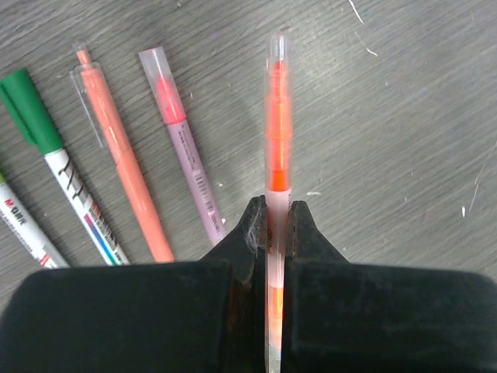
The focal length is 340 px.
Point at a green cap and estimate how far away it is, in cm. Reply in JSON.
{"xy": [19, 95], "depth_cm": 16.2}
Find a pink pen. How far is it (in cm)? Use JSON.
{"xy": [153, 58], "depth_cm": 17.1}
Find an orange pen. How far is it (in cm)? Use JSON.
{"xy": [87, 76], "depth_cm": 16.7}
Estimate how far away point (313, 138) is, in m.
0.214
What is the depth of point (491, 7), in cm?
21.5
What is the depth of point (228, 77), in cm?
19.1
